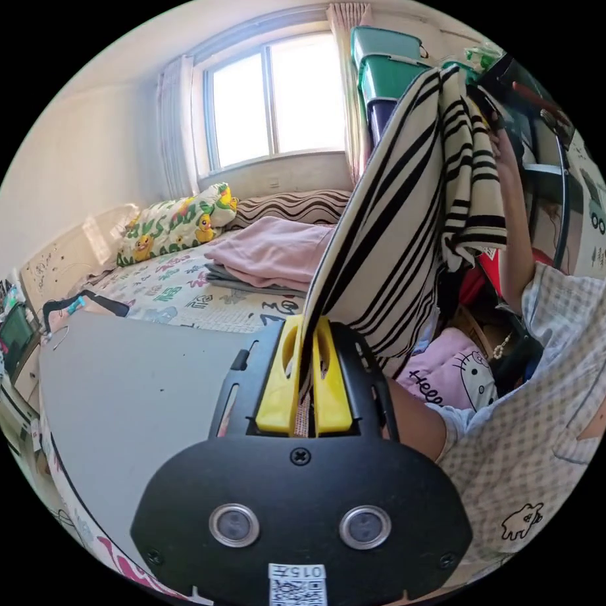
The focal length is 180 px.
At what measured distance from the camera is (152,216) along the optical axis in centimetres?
130.8

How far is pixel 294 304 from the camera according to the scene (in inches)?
21.70

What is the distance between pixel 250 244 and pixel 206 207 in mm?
984

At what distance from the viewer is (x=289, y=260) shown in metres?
0.63

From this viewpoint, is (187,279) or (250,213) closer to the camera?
(187,279)

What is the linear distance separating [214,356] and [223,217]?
145.0 cm

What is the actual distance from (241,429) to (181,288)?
851 mm

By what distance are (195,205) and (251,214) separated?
1.651 feet

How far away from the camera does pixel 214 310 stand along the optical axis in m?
0.55

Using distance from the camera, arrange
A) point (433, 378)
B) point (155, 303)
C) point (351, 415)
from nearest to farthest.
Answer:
1. point (351, 415)
2. point (433, 378)
3. point (155, 303)

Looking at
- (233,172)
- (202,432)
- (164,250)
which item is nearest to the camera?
(202,432)

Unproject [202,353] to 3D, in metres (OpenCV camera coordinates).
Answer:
(-0.241, 0.118, 0.398)

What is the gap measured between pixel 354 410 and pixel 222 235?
5.603 ft

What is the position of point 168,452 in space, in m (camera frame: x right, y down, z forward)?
(-0.234, 0.252, 0.201)

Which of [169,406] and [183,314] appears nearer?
[169,406]

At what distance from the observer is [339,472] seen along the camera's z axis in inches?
1.56

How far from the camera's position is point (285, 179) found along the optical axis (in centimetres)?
167.8

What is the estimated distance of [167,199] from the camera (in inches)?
76.42

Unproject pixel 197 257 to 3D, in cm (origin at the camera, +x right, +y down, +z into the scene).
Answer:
(-65.7, -28.7, 103.4)

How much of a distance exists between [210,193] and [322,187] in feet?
3.44

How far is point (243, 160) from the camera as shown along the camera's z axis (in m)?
1.73

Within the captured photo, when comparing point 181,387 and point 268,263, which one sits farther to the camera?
point 268,263

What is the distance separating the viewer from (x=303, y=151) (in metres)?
1.49
